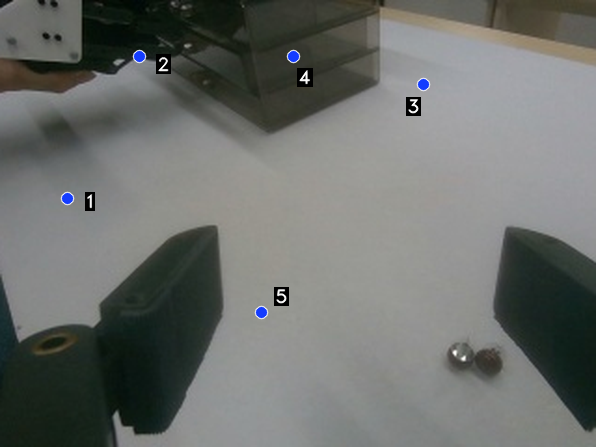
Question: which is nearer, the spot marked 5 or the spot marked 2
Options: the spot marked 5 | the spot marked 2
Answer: the spot marked 5

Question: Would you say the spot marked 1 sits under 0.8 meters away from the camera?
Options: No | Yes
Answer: Yes

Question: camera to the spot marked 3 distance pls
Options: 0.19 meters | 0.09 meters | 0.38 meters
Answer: 0.38 meters

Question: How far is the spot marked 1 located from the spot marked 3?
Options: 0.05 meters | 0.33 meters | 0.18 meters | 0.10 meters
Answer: 0.33 meters

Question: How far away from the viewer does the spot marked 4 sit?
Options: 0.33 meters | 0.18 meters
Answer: 0.33 meters

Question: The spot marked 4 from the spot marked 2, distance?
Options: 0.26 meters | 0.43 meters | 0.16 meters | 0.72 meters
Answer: 0.16 meters

